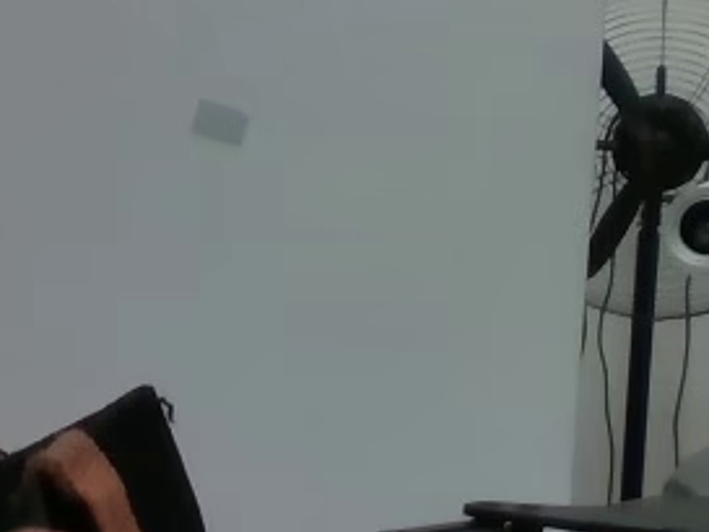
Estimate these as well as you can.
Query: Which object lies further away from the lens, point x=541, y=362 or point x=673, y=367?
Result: point x=673, y=367
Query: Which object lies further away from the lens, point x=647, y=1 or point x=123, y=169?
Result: point x=647, y=1
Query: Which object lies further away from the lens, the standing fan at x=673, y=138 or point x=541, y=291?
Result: standing fan at x=673, y=138
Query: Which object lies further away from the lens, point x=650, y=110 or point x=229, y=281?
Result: point x=650, y=110
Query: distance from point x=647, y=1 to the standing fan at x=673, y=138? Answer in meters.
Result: 0.22
